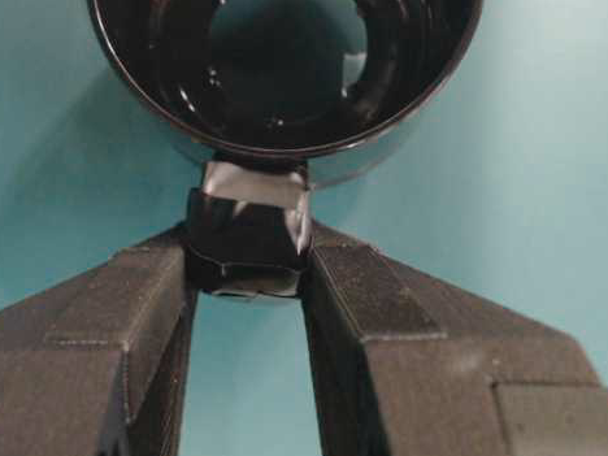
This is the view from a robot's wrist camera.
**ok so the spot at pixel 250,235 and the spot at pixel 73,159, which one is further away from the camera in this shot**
The spot at pixel 73,159.

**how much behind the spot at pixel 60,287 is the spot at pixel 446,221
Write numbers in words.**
Nine centimetres.

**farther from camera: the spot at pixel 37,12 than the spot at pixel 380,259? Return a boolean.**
True

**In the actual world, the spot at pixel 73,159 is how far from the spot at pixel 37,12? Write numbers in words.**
Four centimetres.

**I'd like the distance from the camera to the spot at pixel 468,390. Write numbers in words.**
Nine centimetres.

